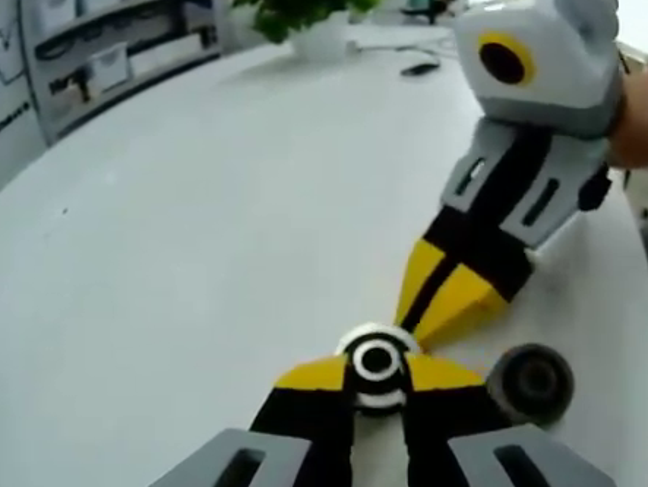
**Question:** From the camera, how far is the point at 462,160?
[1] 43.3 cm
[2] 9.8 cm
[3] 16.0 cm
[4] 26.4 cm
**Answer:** [3] 16.0 cm

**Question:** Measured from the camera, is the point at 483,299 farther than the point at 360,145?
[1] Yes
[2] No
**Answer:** [2] No

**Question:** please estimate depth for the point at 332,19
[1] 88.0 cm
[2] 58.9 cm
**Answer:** [2] 58.9 cm

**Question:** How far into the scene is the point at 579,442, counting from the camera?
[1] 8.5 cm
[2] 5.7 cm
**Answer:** [1] 8.5 cm

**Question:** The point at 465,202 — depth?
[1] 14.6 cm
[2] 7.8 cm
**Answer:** [1] 14.6 cm

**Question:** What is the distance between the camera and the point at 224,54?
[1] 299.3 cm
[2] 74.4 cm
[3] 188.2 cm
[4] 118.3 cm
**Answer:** [3] 188.2 cm

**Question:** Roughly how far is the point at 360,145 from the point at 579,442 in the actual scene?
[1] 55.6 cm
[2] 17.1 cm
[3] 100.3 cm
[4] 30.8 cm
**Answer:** [4] 30.8 cm

